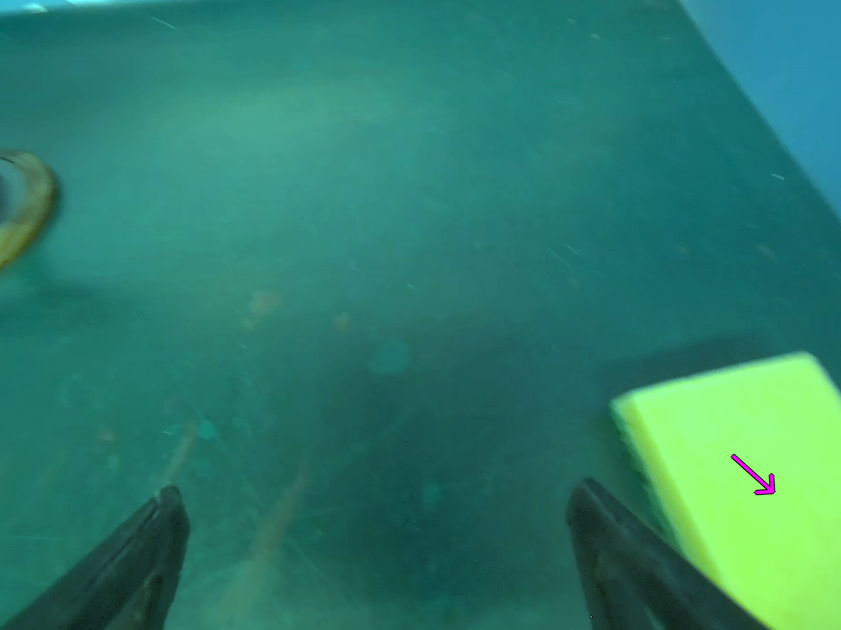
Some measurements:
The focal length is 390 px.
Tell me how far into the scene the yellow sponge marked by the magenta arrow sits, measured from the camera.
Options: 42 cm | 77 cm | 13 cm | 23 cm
13 cm

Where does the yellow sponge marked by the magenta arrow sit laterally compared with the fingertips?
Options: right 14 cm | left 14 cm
right 14 cm

